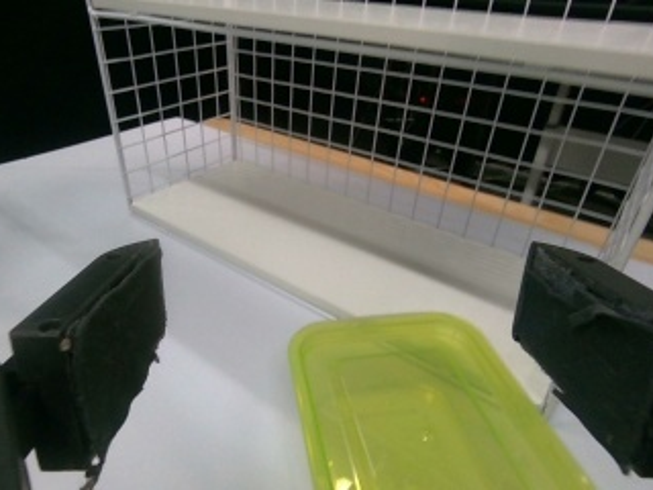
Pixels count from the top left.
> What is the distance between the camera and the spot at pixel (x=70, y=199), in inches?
18 in
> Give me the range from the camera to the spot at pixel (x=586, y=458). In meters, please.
0.25 m
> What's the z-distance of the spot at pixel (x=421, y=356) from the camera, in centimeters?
29 cm
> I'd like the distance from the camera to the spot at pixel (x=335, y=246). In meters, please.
0.39 m
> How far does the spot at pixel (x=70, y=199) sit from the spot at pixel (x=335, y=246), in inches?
12 in
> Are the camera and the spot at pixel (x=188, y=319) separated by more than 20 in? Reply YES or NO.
NO
